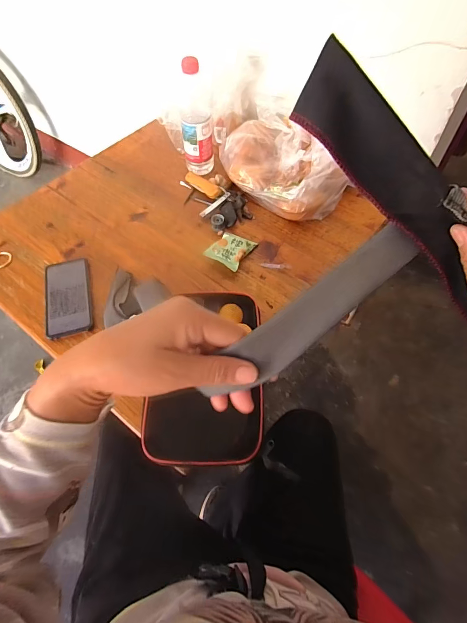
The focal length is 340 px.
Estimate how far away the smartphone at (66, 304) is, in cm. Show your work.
Opposite edges: (63, 262), (69, 335)
Real span across the line of sight: about 13.3 cm
Span in the image = sqrt((69 - 63)^2 + (335 - 262)^2) = 73 px
Depth = focal length * real span / span in the image = 340 * 13.3 / 73 = 61.9 cm
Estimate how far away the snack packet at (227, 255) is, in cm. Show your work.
Opposite edges: (205, 250), (238, 269)
Real span across the line of sight: about 7.4 cm
Span in the image = sqrt((238 - 205)^2 + (269 - 250)^2) = 38 px
Depth = focal length * real span / span in the image = 340 * 7.4 / 38 = 66.2 cm
